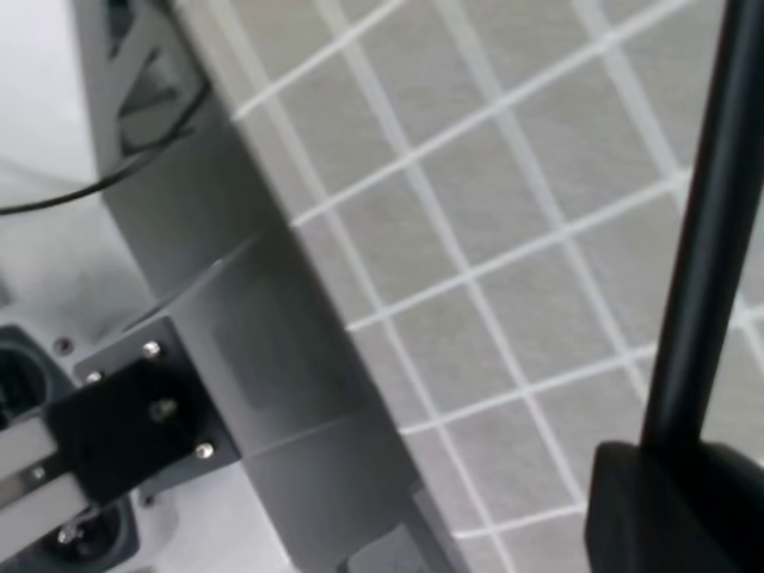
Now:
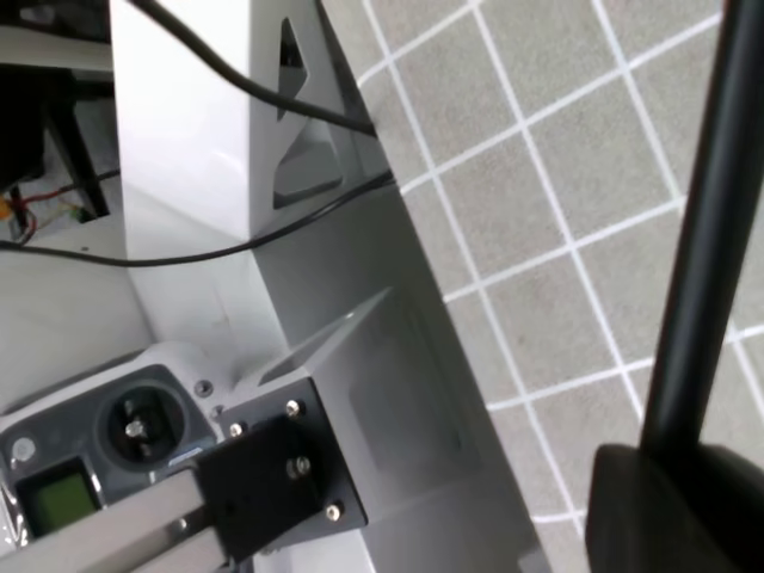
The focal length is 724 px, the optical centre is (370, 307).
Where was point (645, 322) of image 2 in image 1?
[482, 226]
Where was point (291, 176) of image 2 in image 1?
[141, 119]
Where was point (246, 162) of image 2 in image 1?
[84, 102]
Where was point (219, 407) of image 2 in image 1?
[81, 364]
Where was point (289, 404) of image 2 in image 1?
[146, 345]
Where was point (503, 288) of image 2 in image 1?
[351, 205]
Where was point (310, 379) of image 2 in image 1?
[168, 318]
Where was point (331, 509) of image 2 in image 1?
[201, 448]
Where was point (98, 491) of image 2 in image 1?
out of view
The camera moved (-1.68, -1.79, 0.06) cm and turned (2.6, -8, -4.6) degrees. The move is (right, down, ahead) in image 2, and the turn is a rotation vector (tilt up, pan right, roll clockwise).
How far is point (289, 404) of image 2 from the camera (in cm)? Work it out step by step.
Match in image 1: (146, 345)
Lens distortion: small
Without the rotation = (146, 345) rotated by (-2.6, 8, 4.6) degrees = (249, 363)
Shift in y = 363 - 404 = -41 px
Pixels from centre = 363 - 307 = 56 px
Depth = (focal length * move down - pixels from centre * move ahead) / shift = (724 * (-1.79) - 56 * 0.06) / (-41) = (-1295.96 - 3.36) / (-41) = -1299.32 / (-41) = 31.7 cm
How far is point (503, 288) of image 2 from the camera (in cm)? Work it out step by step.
Match in image 1: (351, 205)
Lens distortion: small
Without the rotation = (351, 205) rotated by (-2.6, 8, 4.6) degrees = (459, 241)
Shift in y = 241 - 288 = -47 px
Pixels from centre = 241 - 307 = -66 px
Depth = (focal length * move down - pixels from centre * move ahead) / shift = (724 * (-1.79) - (-66) * 0.06) / (-47) = (-1295.96 - (-3.96)) / (-47) = -1292 / (-47) = 27.5 cm
